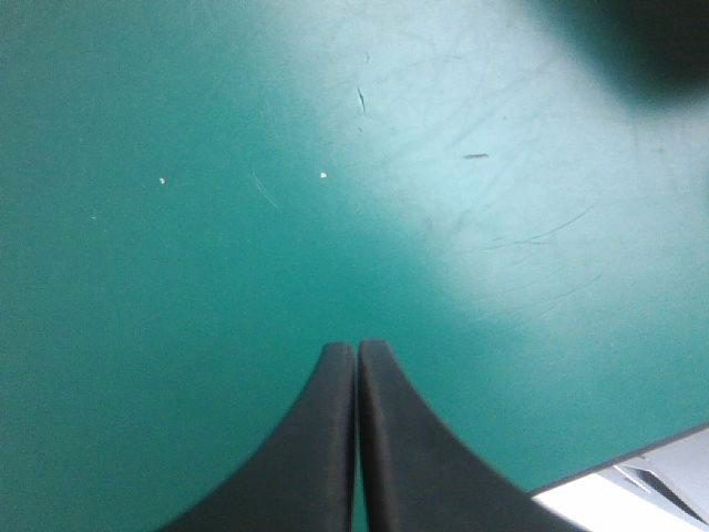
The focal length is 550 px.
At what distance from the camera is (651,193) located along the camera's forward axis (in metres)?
0.21

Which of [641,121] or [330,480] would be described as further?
[641,121]

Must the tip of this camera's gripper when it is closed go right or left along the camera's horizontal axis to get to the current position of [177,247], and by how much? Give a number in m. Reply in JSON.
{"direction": "left", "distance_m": 0.072}

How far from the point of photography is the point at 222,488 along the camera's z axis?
0.07 metres

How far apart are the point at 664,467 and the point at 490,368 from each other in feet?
0.24

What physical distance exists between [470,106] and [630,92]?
0.195 feet

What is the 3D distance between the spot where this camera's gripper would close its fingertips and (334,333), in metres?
0.10

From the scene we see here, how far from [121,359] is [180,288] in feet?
0.13

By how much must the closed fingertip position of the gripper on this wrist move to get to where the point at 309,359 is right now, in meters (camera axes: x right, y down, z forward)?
(-0.018, 0.018, 0.102)

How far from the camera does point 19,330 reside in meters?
0.23

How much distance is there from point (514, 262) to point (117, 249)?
6.33 inches

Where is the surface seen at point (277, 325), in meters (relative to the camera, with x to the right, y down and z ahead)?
(-0.029, 0.035, 0.223)

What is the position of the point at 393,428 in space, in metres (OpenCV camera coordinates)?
(0.007, 0.028, 0.082)

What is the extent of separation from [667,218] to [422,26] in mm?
119

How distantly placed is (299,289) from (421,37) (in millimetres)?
111

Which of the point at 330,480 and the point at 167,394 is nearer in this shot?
the point at 330,480

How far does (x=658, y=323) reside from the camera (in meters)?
0.21

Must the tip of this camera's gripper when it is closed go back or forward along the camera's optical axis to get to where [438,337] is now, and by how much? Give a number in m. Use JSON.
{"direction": "forward", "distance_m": 0.097}

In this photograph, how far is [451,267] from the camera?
0.709 ft

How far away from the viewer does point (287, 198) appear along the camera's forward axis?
0.726 ft

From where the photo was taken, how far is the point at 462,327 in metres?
0.22

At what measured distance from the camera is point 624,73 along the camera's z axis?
0.21 metres

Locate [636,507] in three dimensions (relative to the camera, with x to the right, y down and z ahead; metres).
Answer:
(0.111, 0.104, 0.213)

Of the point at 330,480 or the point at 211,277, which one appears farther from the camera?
the point at 211,277

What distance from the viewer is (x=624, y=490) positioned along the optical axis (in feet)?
0.70
